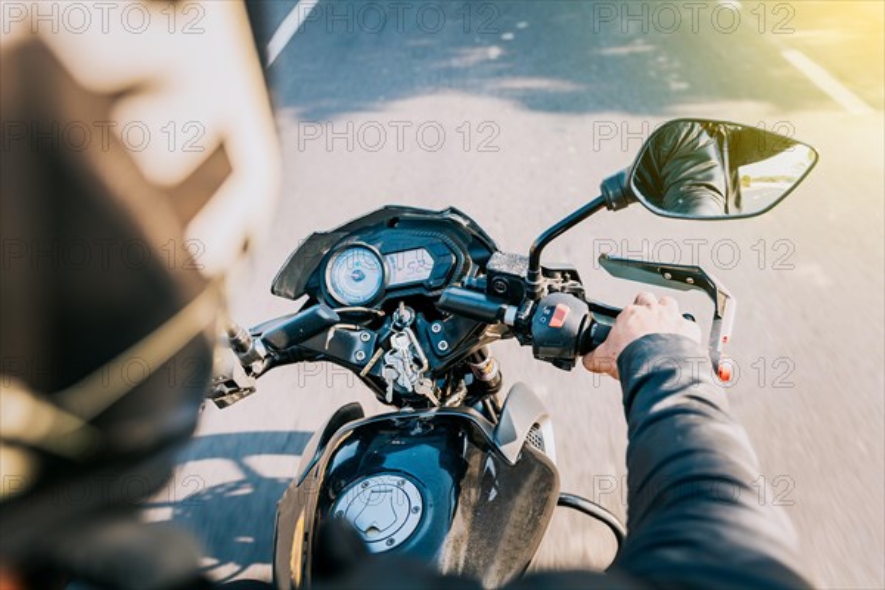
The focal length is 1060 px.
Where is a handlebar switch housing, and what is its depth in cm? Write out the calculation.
Location: (559, 329)
Opposite edges: (552, 363), (565, 294)
Apparent span = √((565 - 552)² + (363 - 294)²) = 70 px
Actual span ≈ 6.5 cm
Depth = focal length · actual span / apparent span = 1060 · 6.5 / 70 = 98.4 cm
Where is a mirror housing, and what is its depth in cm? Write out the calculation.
Location: (711, 171)
Opposite edges: (602, 183), (816, 161)
Apparent span = √((816 - 602)² + (183 - 161)²) = 215 px
Actual span ≈ 19.0 cm
Depth = focal length · actual span / apparent span = 1060 · 19.0 / 215 = 93.7 cm
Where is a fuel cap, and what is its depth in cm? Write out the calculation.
Location: (381, 509)
Opposite edges: (335, 502), (421, 515)
Apparent span = √((421 - 335)² + (515 - 502)²) = 87 px
Actual span ≈ 7.8 cm
Depth = focal length · actual span / apparent span = 1060 · 7.8 / 87 = 95.0 cm
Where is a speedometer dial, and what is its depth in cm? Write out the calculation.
Location: (354, 276)
Opposite edges: (335, 300), (373, 251)
Apparent span = √((373 - 335)² + (300 - 251)²) = 62 px
Actual span ≈ 6.5 cm
Depth = focal length · actual span / apparent span = 1060 · 6.5 / 62 = 111.1 cm
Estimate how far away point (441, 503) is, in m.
0.96
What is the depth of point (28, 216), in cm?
54.5
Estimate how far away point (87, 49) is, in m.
0.56
